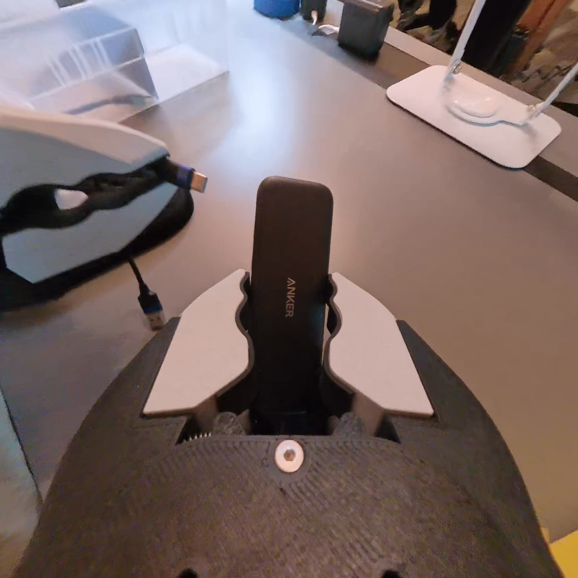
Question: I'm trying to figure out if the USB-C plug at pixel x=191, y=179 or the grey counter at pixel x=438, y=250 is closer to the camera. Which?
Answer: the USB-C plug

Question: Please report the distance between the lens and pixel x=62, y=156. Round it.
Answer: 10 cm

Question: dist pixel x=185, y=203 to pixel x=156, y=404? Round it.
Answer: 23 cm

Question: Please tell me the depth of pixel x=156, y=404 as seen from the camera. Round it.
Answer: 6 cm

